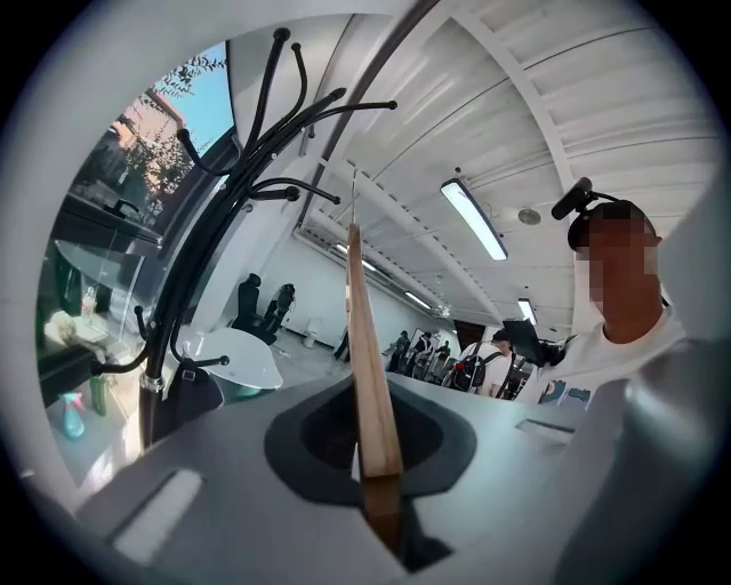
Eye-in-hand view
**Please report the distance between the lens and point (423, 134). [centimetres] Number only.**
110

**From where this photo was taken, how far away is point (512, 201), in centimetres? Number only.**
122

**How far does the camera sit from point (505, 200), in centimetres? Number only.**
126

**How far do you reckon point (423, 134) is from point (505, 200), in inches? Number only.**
38

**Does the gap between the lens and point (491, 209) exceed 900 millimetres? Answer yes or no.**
yes

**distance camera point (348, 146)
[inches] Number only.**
60

